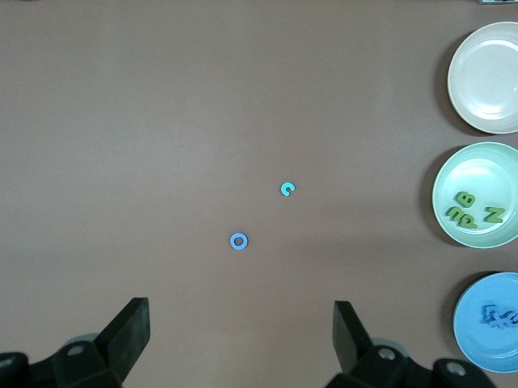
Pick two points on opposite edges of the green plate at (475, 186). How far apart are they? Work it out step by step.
True size ≈ 19.3 cm
Opposite edges: (475, 144), (475, 246)
Size in the image = 246 - 144 = 102 px
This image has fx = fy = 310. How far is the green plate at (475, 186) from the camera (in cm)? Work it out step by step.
Depth = focal length × true size / size in the image = 310 × 19.3 / 102 = 58.7 cm
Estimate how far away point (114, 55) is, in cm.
58.2
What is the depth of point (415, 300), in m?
0.613
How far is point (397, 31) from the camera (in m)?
0.579
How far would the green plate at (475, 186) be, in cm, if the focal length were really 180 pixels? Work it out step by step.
Depth = focal length × true size / size in the image = 180 × 19.3 / 102 = 34.1 cm
